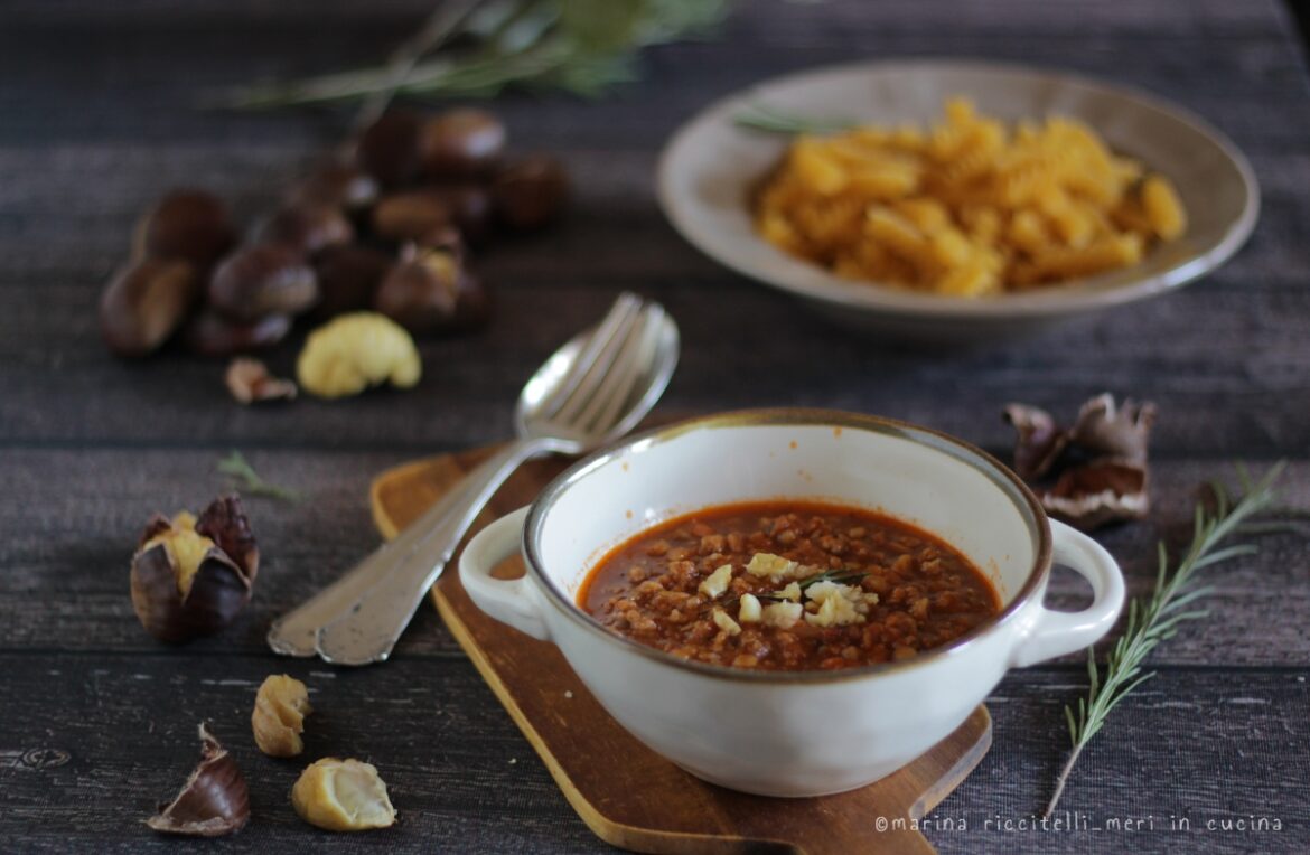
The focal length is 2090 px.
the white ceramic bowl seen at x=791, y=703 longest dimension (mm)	151
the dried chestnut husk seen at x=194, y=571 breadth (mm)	33
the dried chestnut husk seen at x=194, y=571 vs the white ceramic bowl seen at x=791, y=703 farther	dried chestnut husk
